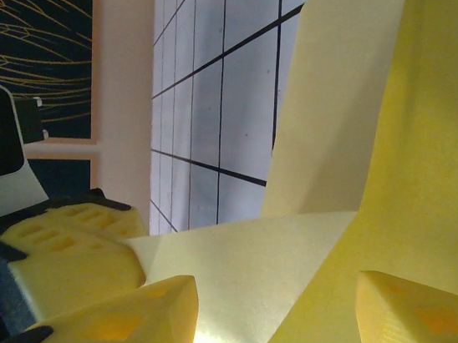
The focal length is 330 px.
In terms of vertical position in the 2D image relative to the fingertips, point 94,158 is further up.
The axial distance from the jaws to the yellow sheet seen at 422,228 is 2.2 centimeters.
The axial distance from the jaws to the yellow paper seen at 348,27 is 8.8 centimeters.
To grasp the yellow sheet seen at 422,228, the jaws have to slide right.
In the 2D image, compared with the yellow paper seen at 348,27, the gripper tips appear lower.
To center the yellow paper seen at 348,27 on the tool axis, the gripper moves 3.3 centimeters right and 6.4 centimeters up.
